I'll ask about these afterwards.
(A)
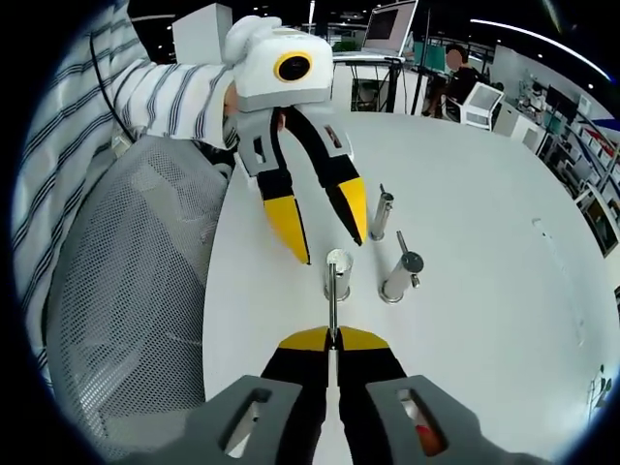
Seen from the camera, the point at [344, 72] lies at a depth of one hundred forty-two centimetres.
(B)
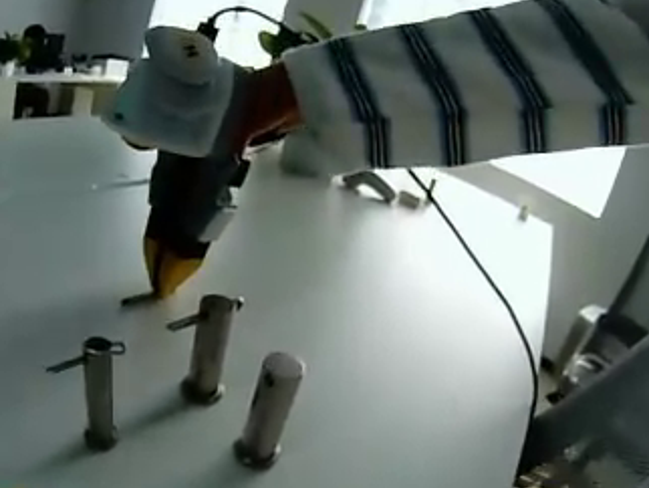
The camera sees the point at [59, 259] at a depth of thirty-three centimetres.
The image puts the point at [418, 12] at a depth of two hundred forty-two centimetres.
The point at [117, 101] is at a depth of twenty-two centimetres.
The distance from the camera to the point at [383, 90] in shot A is one hundred seventy-eight centimetres.
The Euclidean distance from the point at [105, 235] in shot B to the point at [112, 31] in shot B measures four hundred ninety-four centimetres.
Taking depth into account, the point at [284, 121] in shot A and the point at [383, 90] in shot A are two hundred thirty-two centimetres apart.
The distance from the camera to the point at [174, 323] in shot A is eighteen centimetres.
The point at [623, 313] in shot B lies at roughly one hundred fifteen centimetres from the camera.
